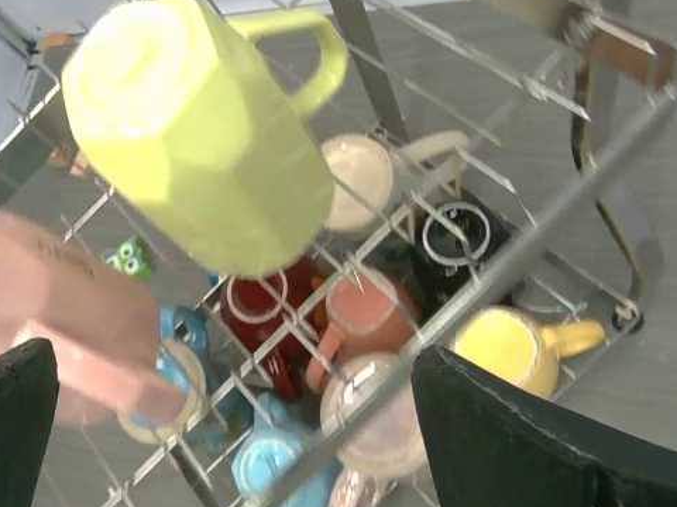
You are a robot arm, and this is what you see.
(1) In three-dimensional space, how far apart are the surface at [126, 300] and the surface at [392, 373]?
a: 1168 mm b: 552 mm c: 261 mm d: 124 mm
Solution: d
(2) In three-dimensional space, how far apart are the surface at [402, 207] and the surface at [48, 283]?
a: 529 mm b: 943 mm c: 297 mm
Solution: c
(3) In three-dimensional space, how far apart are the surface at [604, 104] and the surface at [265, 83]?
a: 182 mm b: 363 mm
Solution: a
